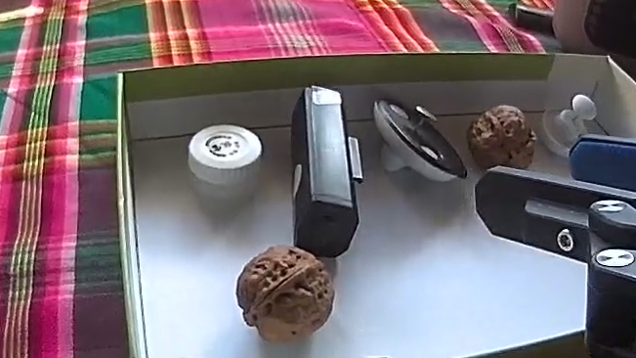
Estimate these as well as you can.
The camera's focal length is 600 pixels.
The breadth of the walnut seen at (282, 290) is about 2.8 centimeters.
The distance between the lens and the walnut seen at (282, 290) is 16.8 centimeters.
